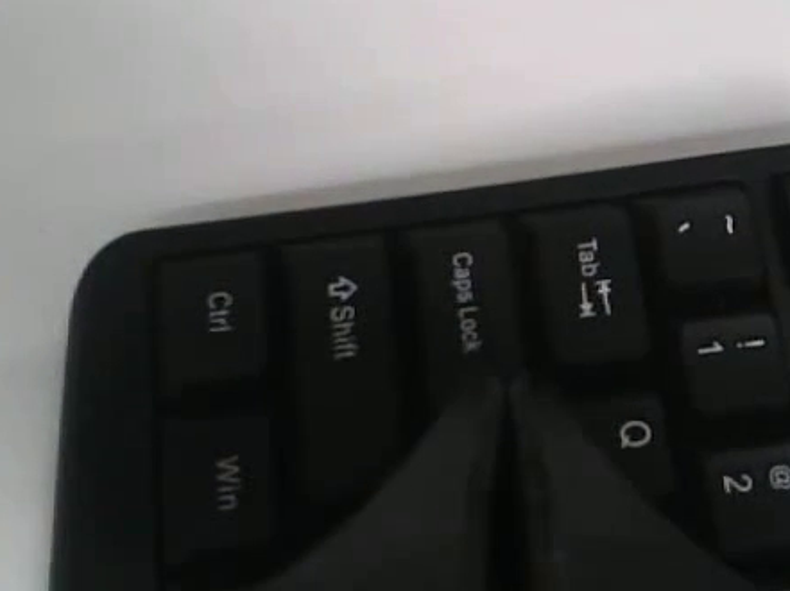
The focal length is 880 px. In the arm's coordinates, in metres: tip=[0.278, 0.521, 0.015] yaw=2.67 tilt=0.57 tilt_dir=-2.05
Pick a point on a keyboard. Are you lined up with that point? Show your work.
Keyboard: pixel (729, 350)
Going straight down, the gripper lands at: (499, 478)
Offset right in the picture ≈ 0.034 m
Offset up in the picture ≈ 0.019 m
Picture right, in the arm's axes = (cos(yaw), sin(yaw)) = (cos(2.67), sin(2.67)) = (-0.891, 0.454)
Picture up, in the arm's axes = (-sin(yaw), cos(yaw)) = (-0.454, -0.891)
Move = offset right × picture right + offset up × picture up = 0.034 × (-0.891, 0.454) + 0.019 × (-0.454, -0.891) = (-0.039, -0.001) m
Goal = tip + move = (0.278, 0.521) + (-0.039, -0.001) = (0.239, 0.520) m
Length of the move = √((-0.039)² + (-0.001)²) = 0.039 m
Lined up (within 0.02 m)? 0.039 ≥ 0.02, so no
